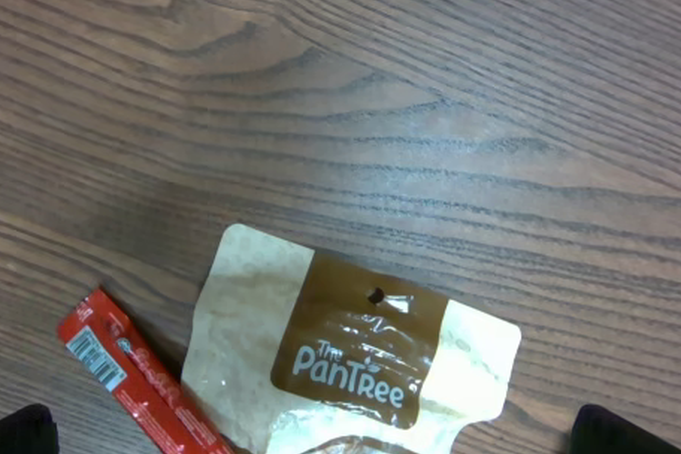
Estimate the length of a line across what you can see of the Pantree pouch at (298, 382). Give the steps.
True span ~ 13.4 cm
Endpoints: (190, 345), (454, 437)
Span in pixels = sqrt((454 - 190)**2 + (437 - 345)**2) = 280 px
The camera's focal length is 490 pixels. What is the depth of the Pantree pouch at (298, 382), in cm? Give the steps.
Distance = focal length * true span / span in pixels = 490 * 13.4 / 280 = 23.4 cm
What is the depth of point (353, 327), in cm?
22.2
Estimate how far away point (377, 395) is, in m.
0.22
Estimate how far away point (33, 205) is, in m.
0.23
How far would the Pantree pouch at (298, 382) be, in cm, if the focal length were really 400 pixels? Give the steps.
Distance = focal length * true span / span in pixels = 400 * 13.4 / 280 = 19.1 cm
